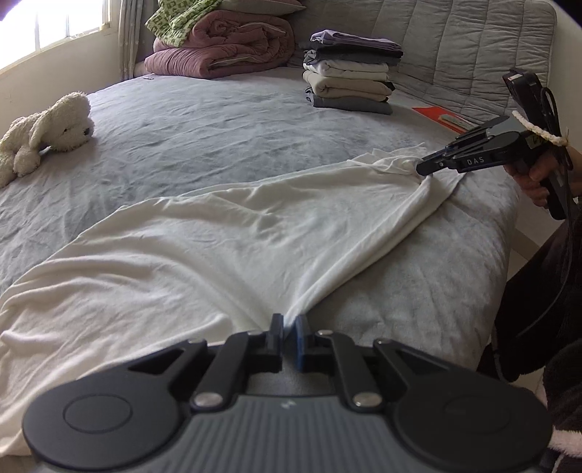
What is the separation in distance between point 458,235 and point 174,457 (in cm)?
30.0

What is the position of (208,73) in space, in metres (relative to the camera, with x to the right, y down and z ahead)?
(-0.294, -0.678, 0.813)

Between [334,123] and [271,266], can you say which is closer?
[271,266]

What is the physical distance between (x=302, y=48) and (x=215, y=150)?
0.463 meters

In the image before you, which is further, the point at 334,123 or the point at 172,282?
the point at 334,123

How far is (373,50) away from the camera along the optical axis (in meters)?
0.459

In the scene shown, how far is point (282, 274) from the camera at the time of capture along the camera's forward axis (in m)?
0.194

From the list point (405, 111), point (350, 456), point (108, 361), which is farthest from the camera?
point (405, 111)

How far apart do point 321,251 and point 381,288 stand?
0.055 metres

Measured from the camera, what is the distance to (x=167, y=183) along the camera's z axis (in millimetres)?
282

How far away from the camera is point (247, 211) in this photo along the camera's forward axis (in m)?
0.236

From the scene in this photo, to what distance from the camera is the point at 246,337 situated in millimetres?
99

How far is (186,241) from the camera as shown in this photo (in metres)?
0.210

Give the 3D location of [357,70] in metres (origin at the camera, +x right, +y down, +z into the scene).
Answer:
(0.164, -0.434, 0.514)

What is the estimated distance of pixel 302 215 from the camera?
245mm

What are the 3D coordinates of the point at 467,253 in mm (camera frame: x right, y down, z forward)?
(178, -3, 228)

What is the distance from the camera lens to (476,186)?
0.341 metres

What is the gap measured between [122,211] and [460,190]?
0.417m

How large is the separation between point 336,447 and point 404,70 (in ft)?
3.560

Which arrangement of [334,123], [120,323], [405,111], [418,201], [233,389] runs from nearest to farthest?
[233,389] → [120,323] → [418,201] → [334,123] → [405,111]

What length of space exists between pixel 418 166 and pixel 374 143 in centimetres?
13.4

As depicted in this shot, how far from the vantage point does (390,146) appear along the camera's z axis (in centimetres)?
39.7

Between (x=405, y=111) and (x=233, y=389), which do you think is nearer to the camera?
(x=233, y=389)
